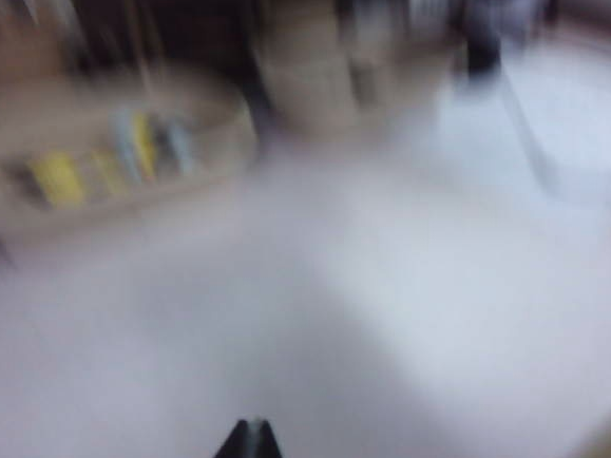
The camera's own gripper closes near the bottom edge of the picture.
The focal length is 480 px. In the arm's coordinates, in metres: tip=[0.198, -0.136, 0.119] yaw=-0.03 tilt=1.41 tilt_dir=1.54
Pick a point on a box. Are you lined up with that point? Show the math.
Box: pixel (19, 228)
Going straight down, the gripper lands: below the image
Gap right in the image ≈ -0.163 m
Gap up in the image ≈ 0.182 m
Image right, in the arm's axes = (cos(yaw), sin(yaw)) = (cos(-0.03), sin(-0.03)) = (1.000, -0.030)
Image up, in the arm's axes = (-sin(yaw), cos(yaw)) = (0.030, 1.000)
Move = gap right · image right + gap up · image up = -0.163 · (1.000, -0.030) + 0.182 · (0.030, 1.000) = (-0.158, 0.187) m
Goal = tip + move = (0.198, -0.136) + (-0.158, 0.187) = (0.040, 0.051) m
Length of the move = √((-0.158)² + 0.187²) = 0.245 m
Lined up (within 0.02 m)? 0.245 ≥ 0.02, so no
